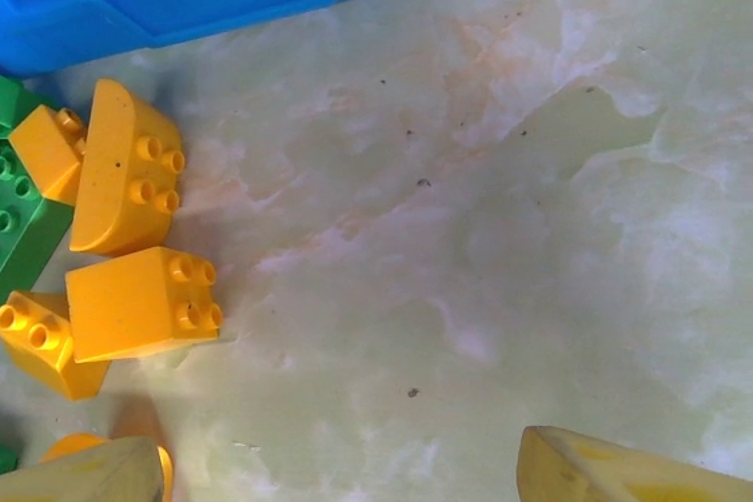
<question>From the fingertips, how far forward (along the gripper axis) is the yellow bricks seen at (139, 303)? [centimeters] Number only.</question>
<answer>7.8</answer>
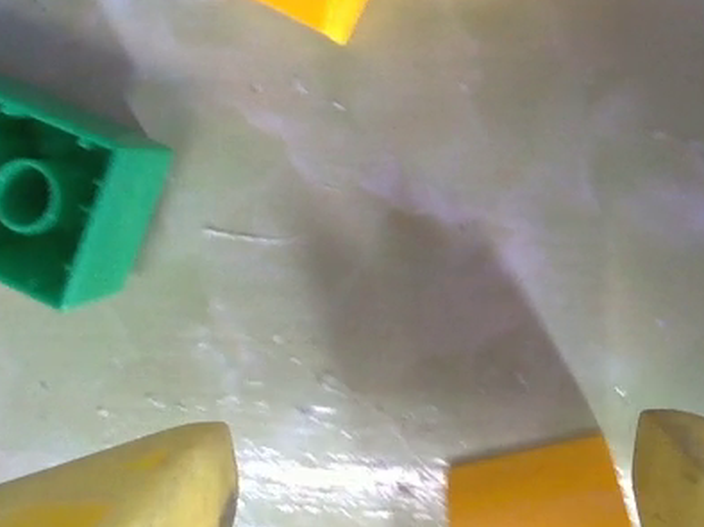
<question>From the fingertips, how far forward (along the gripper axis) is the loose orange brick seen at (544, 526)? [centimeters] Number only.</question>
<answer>1.6</answer>
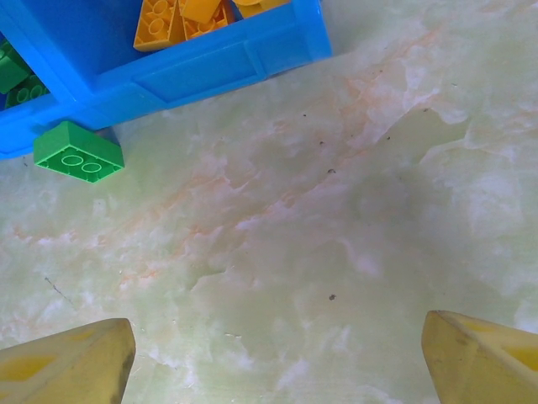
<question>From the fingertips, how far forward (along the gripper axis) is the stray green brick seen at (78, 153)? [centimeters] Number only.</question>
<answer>14.4</answer>
